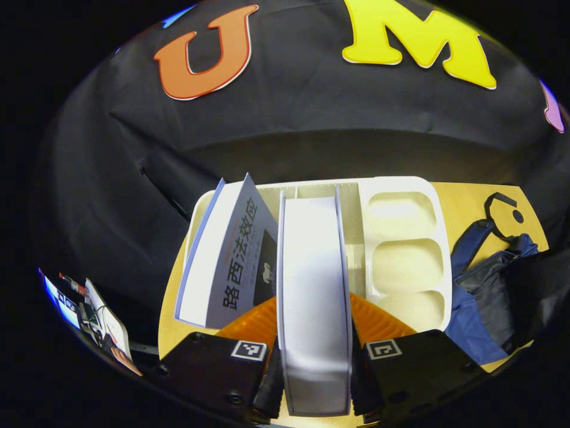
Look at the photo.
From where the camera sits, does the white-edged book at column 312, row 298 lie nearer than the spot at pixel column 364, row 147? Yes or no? Yes
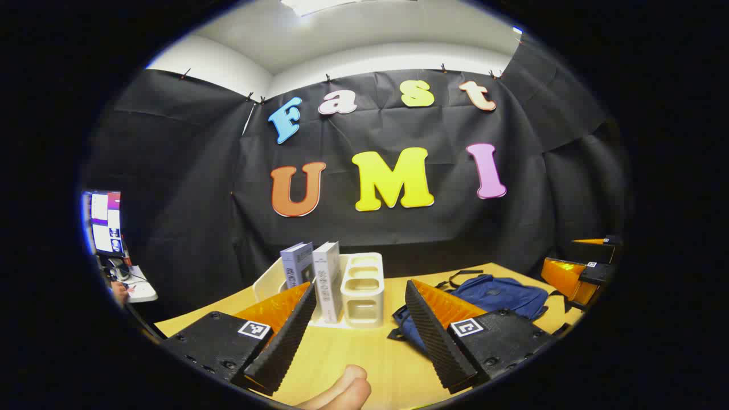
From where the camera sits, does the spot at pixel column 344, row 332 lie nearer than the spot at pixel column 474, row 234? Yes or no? Yes
